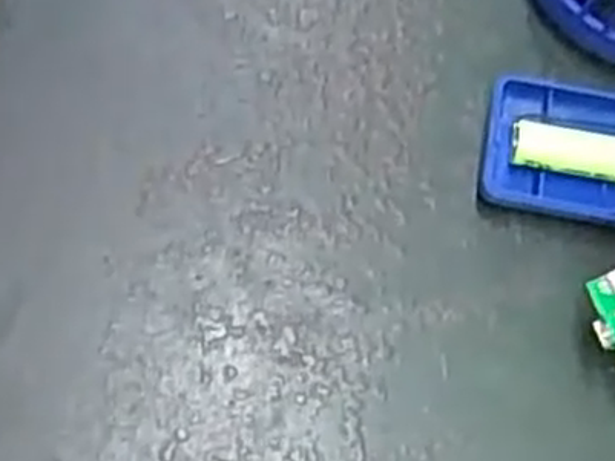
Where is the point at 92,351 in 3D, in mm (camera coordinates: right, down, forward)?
(-65, 37, 325)

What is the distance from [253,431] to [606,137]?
145 mm

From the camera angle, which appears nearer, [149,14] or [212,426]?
[212,426]

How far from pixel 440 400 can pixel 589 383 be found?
4.7 cm

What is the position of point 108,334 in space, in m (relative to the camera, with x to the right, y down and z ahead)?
(-0.061, 0.032, 0.328)

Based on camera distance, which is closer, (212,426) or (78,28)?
(212,426)

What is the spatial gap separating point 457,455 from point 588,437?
0.04 metres

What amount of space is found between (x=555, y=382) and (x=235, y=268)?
0.10m

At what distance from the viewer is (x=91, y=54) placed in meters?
0.36

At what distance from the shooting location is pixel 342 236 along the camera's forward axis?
0.34 metres

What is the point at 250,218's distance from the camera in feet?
1.13

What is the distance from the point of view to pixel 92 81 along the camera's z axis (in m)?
0.36

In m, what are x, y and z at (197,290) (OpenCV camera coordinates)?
(-0.034, 0.019, 0.333)

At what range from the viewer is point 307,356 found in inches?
12.94

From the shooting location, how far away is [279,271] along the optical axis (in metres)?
0.34

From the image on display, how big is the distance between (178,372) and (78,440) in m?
0.04

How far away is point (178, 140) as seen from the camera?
1.153 feet

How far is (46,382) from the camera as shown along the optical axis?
0.32 meters

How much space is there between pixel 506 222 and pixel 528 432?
0.07 metres

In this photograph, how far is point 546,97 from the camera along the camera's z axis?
1.166 feet

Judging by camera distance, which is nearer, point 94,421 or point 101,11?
point 94,421
